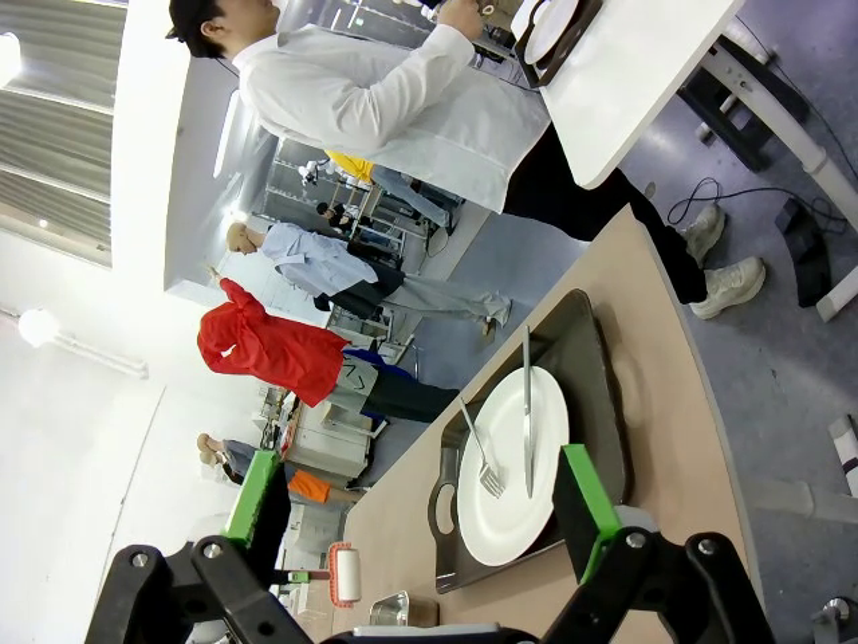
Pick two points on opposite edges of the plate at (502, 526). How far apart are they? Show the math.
Physical size: about 25.7 cm
Edge pixels: (488, 565), (533, 367)
Size in pixels = sqrt((533 - 488)^2 + (565 - 367)^2) = 203 px
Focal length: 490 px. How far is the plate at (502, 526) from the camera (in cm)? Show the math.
Depth = focal length * physical size / size in pixels = 490 * 25.7 / 203 = 62.0 cm
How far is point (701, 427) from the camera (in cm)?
36.0
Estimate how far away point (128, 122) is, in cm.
324.4
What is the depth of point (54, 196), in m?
4.00
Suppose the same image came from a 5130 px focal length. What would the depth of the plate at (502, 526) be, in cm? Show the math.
Depth = focal length * physical size / size in pixels = 5130 * 25.7 / 203 = 649.5 cm
